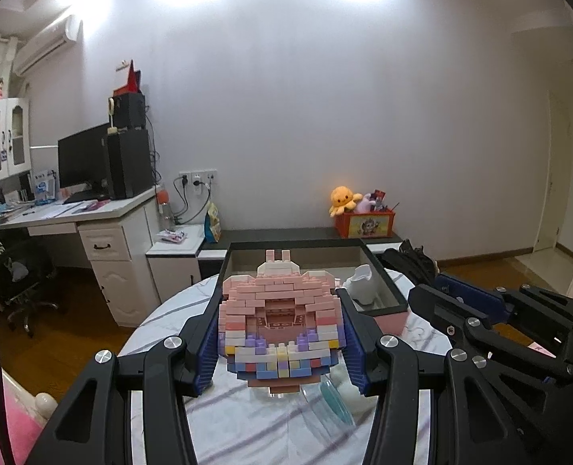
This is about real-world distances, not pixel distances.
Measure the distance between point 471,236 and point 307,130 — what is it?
1610mm

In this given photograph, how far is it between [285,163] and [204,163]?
1.550ft

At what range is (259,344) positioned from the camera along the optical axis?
0.263 ft

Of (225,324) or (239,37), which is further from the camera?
(239,37)

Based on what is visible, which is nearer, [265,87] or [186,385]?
[186,385]

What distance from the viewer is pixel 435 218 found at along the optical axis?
1.57m

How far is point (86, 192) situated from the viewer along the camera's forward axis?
1.19 meters

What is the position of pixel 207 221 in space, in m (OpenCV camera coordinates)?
(-0.425, -0.058, 1.281)

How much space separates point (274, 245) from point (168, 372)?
431mm

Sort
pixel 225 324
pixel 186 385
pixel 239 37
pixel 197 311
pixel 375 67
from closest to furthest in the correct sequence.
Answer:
pixel 186 385 < pixel 225 324 < pixel 197 311 < pixel 239 37 < pixel 375 67

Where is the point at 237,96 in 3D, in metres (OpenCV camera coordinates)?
(-0.269, -0.765, 1.211)

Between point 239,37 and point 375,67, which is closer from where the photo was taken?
point 239,37

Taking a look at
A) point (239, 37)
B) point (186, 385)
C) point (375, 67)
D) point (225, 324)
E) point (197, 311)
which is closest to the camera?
point (186, 385)

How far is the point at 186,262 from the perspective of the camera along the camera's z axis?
45.26 inches

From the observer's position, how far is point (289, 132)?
4.302 feet

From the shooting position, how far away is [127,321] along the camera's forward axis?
1.11 metres

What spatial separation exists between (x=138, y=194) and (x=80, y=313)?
95.2cm

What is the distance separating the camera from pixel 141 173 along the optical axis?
3.756 feet

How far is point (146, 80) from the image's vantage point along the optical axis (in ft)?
3.64

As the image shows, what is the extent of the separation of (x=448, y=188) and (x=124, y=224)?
200.3cm

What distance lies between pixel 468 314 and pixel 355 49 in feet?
5.20

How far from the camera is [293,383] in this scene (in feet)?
0.26

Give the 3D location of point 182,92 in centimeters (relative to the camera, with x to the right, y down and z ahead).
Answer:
(-59.6, -81.4, 117.1)
